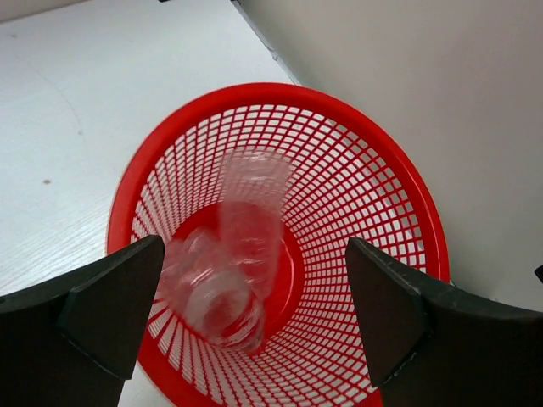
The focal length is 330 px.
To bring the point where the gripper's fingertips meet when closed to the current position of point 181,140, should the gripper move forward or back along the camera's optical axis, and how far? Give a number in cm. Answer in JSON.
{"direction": "forward", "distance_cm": 10.6}

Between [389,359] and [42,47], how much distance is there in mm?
525

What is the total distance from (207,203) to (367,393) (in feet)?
0.83

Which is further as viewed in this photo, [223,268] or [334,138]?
[223,268]

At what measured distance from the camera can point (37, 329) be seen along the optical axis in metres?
0.07

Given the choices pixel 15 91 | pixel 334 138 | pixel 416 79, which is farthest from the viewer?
pixel 416 79

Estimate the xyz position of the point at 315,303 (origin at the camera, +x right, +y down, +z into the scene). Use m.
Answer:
(0.059, 0.114, 0.393)

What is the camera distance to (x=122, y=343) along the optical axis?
0.360 feet

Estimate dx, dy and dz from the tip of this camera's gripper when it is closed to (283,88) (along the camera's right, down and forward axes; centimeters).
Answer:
(2.1, -11.5, 12.7)

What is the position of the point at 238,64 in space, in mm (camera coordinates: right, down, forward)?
(-41, -221, 516)

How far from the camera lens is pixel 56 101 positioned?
0.41 m

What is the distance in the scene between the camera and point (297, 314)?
40.4cm

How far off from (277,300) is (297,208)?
119 mm

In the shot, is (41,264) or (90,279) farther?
(41,264)

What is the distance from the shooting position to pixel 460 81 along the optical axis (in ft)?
1.44

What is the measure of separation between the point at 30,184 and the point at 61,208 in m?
0.04

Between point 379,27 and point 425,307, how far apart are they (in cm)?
51.3

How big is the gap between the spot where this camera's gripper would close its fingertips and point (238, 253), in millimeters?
261

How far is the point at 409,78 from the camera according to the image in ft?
1.60

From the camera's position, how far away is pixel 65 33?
440 millimetres

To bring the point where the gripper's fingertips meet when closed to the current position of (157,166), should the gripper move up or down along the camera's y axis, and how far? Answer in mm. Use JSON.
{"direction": "up", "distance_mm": 45}

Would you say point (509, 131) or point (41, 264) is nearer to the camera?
point (41, 264)

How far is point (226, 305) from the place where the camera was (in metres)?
0.36

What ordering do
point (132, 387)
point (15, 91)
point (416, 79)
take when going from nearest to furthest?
point (132, 387) → point (15, 91) → point (416, 79)

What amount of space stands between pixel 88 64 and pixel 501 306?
512 mm

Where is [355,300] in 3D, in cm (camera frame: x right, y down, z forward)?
(3.6, 3.8, 13.3)

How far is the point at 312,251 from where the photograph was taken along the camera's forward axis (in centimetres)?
43.0
